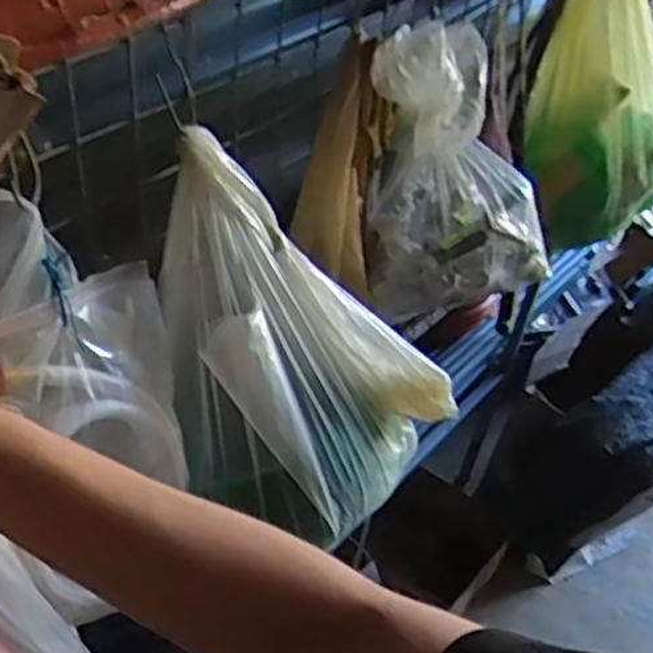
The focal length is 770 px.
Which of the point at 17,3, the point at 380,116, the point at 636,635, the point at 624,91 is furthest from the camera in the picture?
the point at 636,635

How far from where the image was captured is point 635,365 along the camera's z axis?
1.79 m

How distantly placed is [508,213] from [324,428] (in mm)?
343

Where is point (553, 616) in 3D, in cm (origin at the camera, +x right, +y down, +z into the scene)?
(55.4, 71.0, 187.2)

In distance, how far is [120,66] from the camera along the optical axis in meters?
0.52

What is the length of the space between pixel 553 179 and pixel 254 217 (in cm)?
65.5

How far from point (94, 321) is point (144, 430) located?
8.9 cm

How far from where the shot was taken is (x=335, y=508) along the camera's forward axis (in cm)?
63.3

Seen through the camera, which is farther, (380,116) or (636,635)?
(636,635)

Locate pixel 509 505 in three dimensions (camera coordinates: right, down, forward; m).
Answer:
(0.426, 0.419, 1.804)

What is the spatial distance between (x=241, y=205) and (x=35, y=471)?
1.000ft

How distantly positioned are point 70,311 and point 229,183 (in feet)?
0.50

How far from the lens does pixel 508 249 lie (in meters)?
0.86

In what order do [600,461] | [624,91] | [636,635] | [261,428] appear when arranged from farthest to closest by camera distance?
1. [636,635]
2. [600,461]
3. [624,91]
4. [261,428]

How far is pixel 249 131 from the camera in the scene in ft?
2.19

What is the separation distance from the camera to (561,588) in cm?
189.2

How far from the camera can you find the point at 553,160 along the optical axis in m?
1.10

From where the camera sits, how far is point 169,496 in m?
0.37

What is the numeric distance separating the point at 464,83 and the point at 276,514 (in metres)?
0.42

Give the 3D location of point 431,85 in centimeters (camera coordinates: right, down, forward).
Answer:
(9.6, -22.2, 75.4)

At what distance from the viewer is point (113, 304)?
542 mm

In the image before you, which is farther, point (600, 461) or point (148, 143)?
point (600, 461)

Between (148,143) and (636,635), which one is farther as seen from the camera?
(636,635)
